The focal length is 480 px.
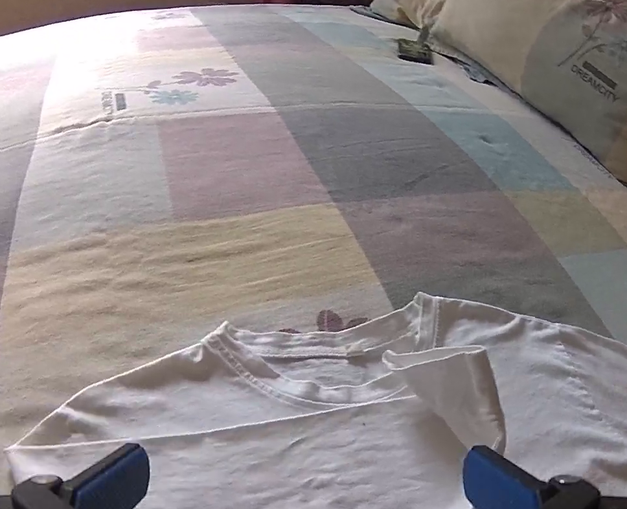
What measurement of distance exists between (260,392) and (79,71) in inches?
29.51

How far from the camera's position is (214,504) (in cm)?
27.5

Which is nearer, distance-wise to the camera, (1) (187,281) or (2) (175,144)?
(1) (187,281)

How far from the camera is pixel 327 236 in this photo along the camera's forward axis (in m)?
0.489

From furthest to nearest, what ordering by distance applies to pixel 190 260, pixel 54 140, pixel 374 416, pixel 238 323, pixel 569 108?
pixel 569 108 > pixel 54 140 > pixel 190 260 > pixel 238 323 > pixel 374 416

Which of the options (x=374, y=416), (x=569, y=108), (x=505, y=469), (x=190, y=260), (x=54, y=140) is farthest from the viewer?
(x=569, y=108)

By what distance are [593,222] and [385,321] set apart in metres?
0.416

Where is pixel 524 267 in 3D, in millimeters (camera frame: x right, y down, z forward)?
(236, 8, 506)

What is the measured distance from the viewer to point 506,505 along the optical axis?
0.103 m

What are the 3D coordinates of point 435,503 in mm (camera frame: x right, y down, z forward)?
(86, 170, 294)

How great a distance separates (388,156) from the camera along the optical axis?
632 millimetres

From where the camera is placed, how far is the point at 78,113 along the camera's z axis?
643 mm

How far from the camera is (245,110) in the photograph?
690mm

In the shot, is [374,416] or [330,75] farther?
[330,75]

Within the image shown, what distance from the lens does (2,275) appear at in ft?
1.292

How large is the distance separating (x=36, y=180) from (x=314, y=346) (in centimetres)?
39.3

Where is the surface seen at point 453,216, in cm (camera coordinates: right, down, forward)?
(16.2, -4.8, 55.0)

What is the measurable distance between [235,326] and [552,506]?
0.336 metres

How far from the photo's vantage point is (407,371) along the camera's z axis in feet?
1.104

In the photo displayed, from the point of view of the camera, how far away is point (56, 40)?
3.186ft

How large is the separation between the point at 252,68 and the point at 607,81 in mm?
643

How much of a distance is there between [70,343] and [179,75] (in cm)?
58.5

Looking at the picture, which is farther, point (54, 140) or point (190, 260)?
point (54, 140)
